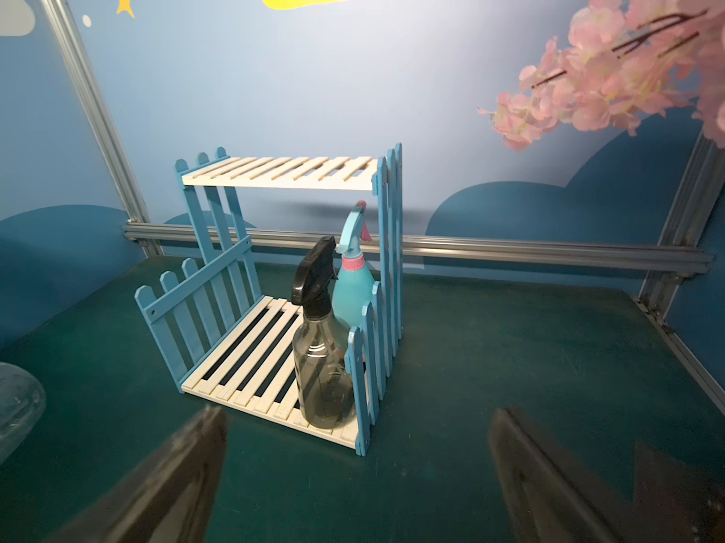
Q1. What's the depth of the shelf rack near 285,173 in this frame?
A1. Approx. 38.8 centimeters

Q2. Compare point 296,235 with the dark bottle near 322,371: which one is closer to the camera?
A2. The dark bottle near 322,371

Q3. how much farther is point 660,211 compared to point 345,459
A3. Approx. 17.0 centimeters

Q4. What's the distance from my viewpoint to point 410,459?
A4. Approx. 36.8 centimeters

Q5. Could you estimate how far point 558,174 is from the camera?
A5. Approx. 55.1 centimeters

Q6. does point 390,438 sit closer to the lens than point 573,103 does
A6. No

